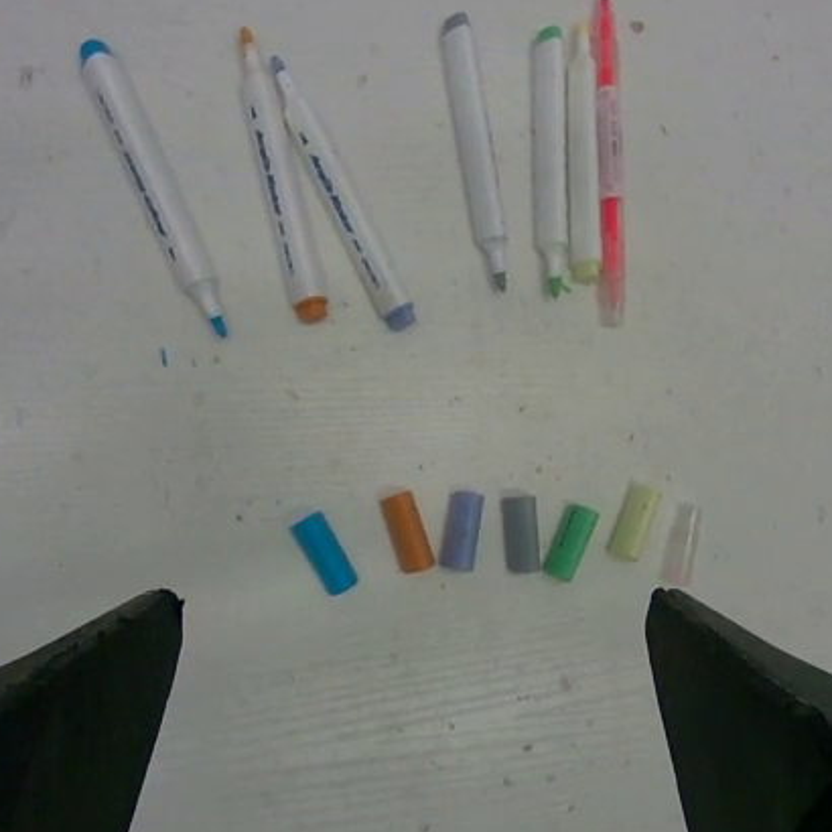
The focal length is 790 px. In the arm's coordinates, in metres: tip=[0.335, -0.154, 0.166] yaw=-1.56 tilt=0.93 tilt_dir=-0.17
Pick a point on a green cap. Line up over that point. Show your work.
Green cap: pixel (579, 520)
Going straight down, the gripper lands at: (340, 562)
Error right in the picture ≈ 0.095 m
Error up in the picture ≈ 0.016 m
Picture right, in the arm's axes = (cos(yaw), sin(yaw)) = (cos(-1.56), sin(-1.56)) = (0.011, -1.000)
Picture up, in the arm's axes = (-sin(yaw), cos(yaw)) = (1.000, 0.011)
Move = error right × picture right + error up × picture up = 0.095 × (0.011, -1.000) + 0.016 × (1.000, 0.011) = (0.017, -0.095) m
Goal = tip + move = (0.335, -0.154) + (0.017, -0.095) = (0.352, -0.249) m
Length of the move = √(0.017² + (-0.095)²) = 0.097 m
Lined up before the move (within 0.02 m)? 0.097 ≥ 0.02, so no
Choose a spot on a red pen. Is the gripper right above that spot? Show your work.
Red pen: pixel (609, 78)
Going straight down, the gripper lands at: (340, 562)
Error right in the picture ≈ 0.111 m
Error up in the picture ≈ 0.206 m
Picture right, in the arm's axes = (cos(yaw), sin(yaw)) = (cos(-1.56), sin(-1.56)) = (0.011, -1.000)
Picture up, in the arm's axes = (-sin(yaw), cos(yaw)) = (1.000, 0.011)
Move = error right × picture right + error up × picture up = 0.111 × (0.011, -1.000) + 0.206 × (1.000, 0.011) = (0.207, -0.109) m
Goal = tip + move = (0.335, -0.154) + (0.207, -0.109) = (0.542, -0.263) m
Length of the move = √(0.207² + (-0.109)²) = 0.234 m
Lined up (within 0.02 m)? 0.234 ≥ 0.02, so no
